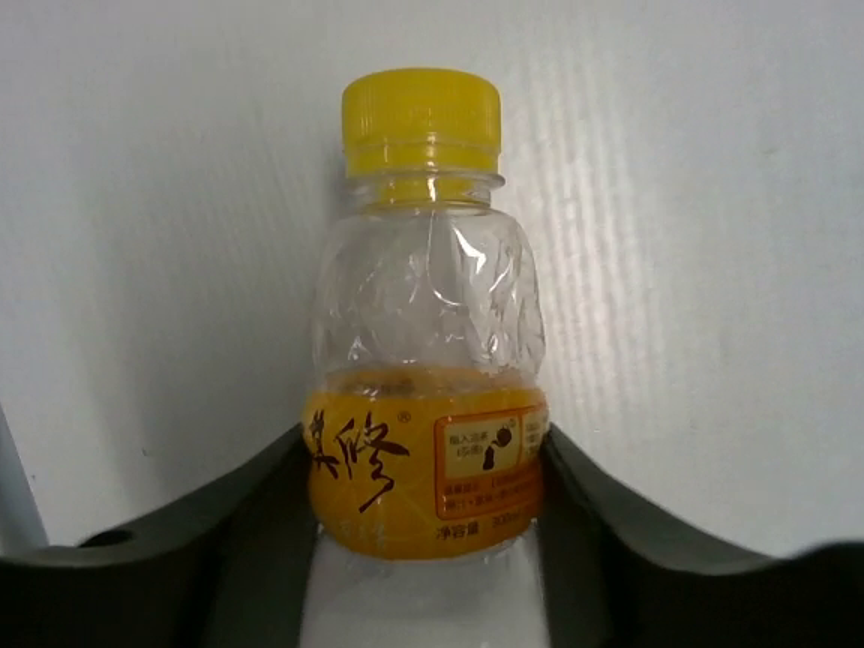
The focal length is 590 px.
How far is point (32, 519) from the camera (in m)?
0.172
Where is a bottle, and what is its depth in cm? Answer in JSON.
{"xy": [423, 420], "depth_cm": 11.2}
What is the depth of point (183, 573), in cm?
6.8
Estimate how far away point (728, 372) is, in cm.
17.5
